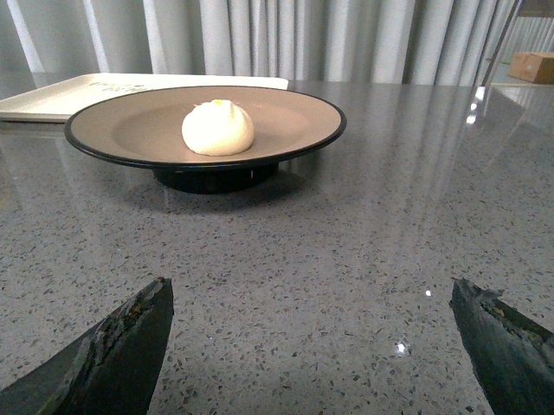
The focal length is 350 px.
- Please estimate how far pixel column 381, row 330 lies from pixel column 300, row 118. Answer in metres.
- 0.219 metres
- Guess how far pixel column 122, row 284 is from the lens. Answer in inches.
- 7.1 inches
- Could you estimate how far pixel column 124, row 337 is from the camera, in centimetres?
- 7.3 centimetres
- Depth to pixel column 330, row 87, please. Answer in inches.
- 24.6 inches
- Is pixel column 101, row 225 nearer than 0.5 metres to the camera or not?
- yes
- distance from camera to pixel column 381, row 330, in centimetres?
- 15.7 centimetres
